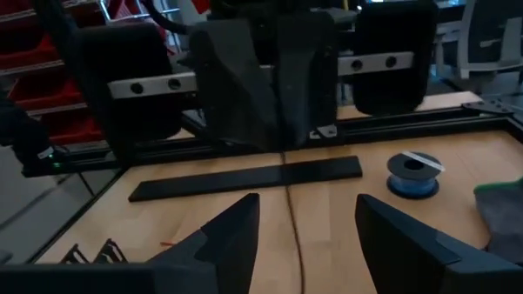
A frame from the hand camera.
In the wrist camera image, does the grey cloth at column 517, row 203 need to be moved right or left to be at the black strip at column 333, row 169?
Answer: left
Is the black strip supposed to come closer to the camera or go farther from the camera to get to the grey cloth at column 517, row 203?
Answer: closer
